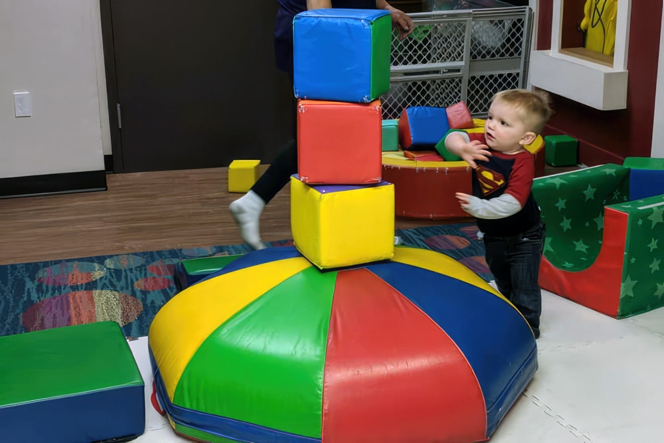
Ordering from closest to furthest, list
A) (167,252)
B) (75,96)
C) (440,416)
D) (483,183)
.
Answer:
(440,416) → (483,183) → (167,252) → (75,96)

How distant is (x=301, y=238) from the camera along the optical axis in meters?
2.30

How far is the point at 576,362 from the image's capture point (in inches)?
94.1

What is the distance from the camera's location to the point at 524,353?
2145mm

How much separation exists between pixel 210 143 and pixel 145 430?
2996 mm

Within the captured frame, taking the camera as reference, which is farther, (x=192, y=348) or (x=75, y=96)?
(x=75, y=96)

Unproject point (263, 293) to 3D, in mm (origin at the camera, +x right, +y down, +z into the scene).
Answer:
(-188, 197, 2129)

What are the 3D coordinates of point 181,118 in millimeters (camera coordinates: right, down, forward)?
(-921, -631, 4758)

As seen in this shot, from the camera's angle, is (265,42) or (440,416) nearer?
(440,416)

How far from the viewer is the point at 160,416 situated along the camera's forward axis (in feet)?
6.95

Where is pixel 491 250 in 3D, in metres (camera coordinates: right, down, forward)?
(0.51, 0.09, 2.49)

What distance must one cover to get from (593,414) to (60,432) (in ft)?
4.54

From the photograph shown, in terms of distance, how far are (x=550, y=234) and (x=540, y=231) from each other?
56 centimetres

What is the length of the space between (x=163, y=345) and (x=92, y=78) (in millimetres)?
2510

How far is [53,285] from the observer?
3043mm

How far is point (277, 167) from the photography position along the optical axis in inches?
107

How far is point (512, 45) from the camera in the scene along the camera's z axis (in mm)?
4867

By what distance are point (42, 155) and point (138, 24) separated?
3.12 ft

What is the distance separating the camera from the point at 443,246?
11.2 ft

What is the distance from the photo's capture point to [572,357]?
2420 millimetres

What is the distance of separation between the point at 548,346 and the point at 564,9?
8.99ft

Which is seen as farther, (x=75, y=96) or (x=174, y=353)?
(x=75, y=96)

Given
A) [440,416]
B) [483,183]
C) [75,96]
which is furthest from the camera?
[75,96]
